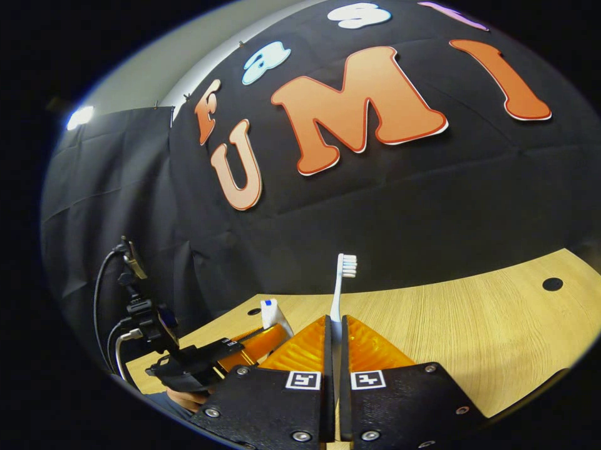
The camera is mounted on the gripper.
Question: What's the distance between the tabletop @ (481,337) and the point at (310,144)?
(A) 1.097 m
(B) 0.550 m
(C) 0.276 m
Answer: B

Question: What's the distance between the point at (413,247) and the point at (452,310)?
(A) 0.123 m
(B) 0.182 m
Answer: B

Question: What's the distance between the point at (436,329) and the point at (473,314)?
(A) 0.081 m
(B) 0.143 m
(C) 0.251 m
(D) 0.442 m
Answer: A

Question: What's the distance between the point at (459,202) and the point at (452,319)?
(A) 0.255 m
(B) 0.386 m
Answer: A

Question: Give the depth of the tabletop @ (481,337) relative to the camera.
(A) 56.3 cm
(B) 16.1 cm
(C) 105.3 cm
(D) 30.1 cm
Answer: B

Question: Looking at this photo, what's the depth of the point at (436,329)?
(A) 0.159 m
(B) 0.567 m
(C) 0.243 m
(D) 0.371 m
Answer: C

